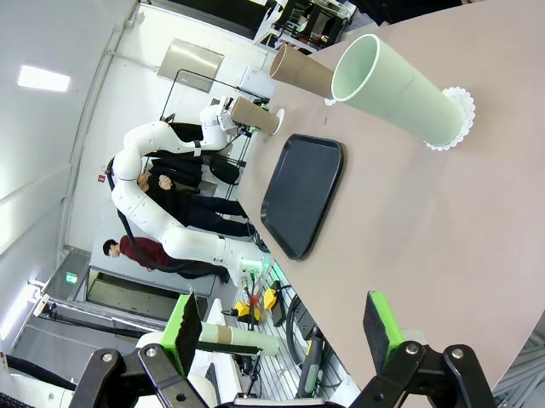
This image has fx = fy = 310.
I'm trying to tell which is farther from the camera, the spot at pixel (242, 304) or the spot at pixel (456, 337).
A) the spot at pixel (456, 337)
B) the spot at pixel (242, 304)
B
Estimate the camera's range to the spot at pixel (377, 202).
A) 0.089 meters
B) 0.153 meters
C) 0.265 meters
D) 0.459 meters
D
Checking: how far is the spot at pixel (377, 202) from the spot at pixel (231, 75)?
A) 5.974 meters
B) 4.173 meters
B
How much farther from the camera is the spot at pixel (193, 178) than the spot at pixel (348, 342)?
A) 2.033 meters
B) 3.677 meters
B
What's the depth to the spot at pixel (231, 75)?
A) 2.824 meters
B) 4.079 meters
B
Let me know the depth of the spot at pixel (91, 119).
A) 3.724 meters
B) 7.701 meters
C) 1.801 meters
D) 0.871 meters
A
